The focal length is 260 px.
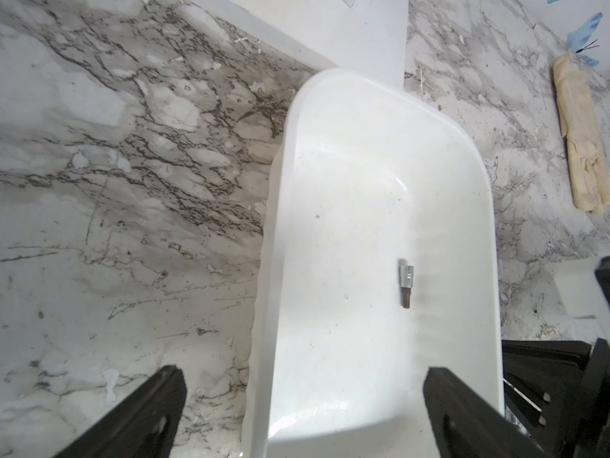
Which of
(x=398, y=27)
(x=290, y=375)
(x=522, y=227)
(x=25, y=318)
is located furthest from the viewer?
(x=522, y=227)

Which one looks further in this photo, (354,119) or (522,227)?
(522,227)

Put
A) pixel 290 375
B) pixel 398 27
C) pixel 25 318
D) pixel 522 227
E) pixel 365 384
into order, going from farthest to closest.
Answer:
pixel 522 227 → pixel 398 27 → pixel 365 384 → pixel 290 375 → pixel 25 318

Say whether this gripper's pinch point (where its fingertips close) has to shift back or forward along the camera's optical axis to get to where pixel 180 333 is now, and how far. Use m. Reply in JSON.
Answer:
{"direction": "forward", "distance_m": 0.053}

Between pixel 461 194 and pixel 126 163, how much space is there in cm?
22.0

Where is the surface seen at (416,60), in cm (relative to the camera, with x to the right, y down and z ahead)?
(12.0, -17.0, 28.1)

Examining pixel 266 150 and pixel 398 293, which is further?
pixel 398 293

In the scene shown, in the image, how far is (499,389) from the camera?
0.488ft

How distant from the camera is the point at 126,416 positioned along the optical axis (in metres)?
0.068

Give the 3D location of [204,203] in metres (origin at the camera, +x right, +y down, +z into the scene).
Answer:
(-0.064, -0.015, 0.163)

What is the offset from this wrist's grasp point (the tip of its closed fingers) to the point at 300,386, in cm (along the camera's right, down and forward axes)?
(-0.2, 4.8, 7.8)

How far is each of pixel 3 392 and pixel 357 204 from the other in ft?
0.734

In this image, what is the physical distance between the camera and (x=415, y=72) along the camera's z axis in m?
0.278

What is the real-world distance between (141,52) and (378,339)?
0.249m

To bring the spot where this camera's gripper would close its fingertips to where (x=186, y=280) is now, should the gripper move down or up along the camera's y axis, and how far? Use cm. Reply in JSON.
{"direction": "up", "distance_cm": 2.3}

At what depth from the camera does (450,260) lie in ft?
0.635

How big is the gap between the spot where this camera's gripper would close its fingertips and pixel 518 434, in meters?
0.062

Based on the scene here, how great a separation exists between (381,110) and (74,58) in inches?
7.19

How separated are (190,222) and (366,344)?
0.504ft

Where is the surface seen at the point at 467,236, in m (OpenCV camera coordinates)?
(0.115, 0.005, 0.182)

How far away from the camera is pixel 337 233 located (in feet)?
0.660

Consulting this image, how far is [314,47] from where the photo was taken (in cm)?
20.1

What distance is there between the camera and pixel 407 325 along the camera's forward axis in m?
0.222

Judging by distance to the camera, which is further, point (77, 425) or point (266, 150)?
point (266, 150)

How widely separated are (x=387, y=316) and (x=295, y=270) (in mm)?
91

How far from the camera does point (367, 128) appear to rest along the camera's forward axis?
0.191m

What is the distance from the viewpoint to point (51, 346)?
122 mm
